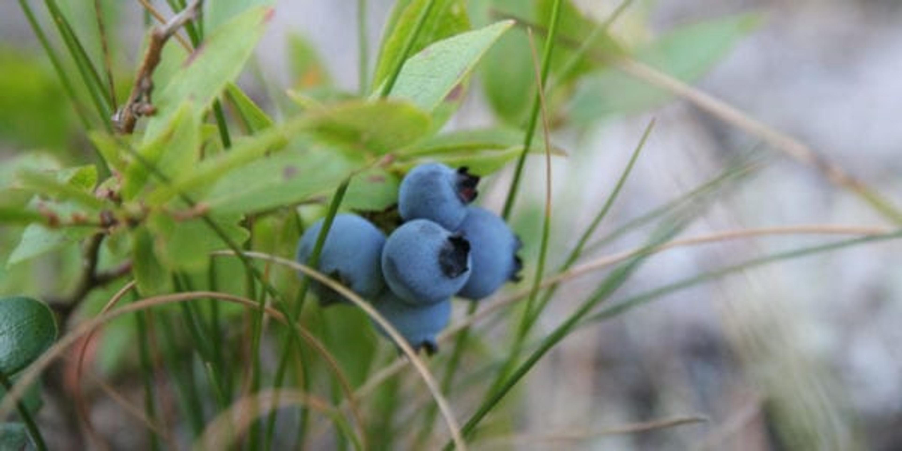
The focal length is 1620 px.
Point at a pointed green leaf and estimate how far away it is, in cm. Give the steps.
Position in the image: (278, 182)
Opposite edges: (202, 200), (346, 164)
Apparent span = √((346 - 202)² + (200 - 164)²) = 148 px
Actual span ≈ 1.2 cm
Depth = focal length × actual span / apparent span = 1620 × 1.2 / 148 = 13.1 cm
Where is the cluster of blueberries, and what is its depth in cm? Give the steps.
Position in the image: (419, 253)
Opposite edges: (311, 284), (511, 232)
Apparent span = √((511 - 311)² + (284 - 232)²) = 207 px
Actual span ≈ 1.9 cm
Depth = focal length × actual span / apparent span = 1620 × 1.9 / 207 = 14.9 cm
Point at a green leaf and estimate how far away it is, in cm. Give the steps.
Position in the image: (666, 60)
Opposite edges: (573, 115), (757, 16)
Apparent span = √((757 - 573)² + (115 - 16)²) = 209 px
Actual span ≈ 2.7 cm
Depth = focal length × actual span / apparent span = 1620 × 2.7 / 209 = 20.9 cm
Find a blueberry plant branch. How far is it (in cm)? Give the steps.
Position in the image: (88, 278)
Opposite edges: (60, 322), (106, 235)
Apparent span = √((106 - 60)² + (322 - 235)²) = 98 px
Actual span ≈ 1.0 cm
Depth = focal length × actual span / apparent span = 1620 × 1.0 / 98 = 16.5 cm
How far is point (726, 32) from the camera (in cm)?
20.5
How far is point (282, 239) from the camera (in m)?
0.170
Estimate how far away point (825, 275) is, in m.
0.270
